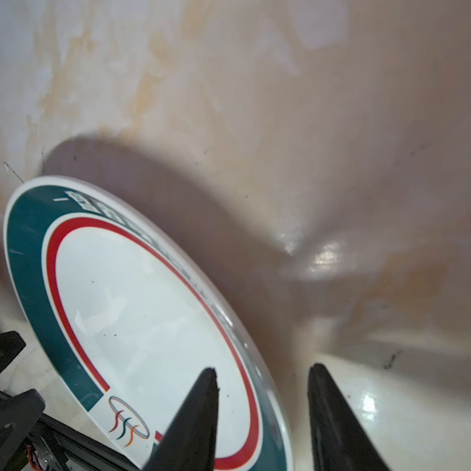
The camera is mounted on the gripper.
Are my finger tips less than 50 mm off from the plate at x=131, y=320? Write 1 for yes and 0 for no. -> 0
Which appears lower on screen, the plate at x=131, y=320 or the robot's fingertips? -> the robot's fingertips
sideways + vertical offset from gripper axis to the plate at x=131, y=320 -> left 66 mm, then down 27 mm
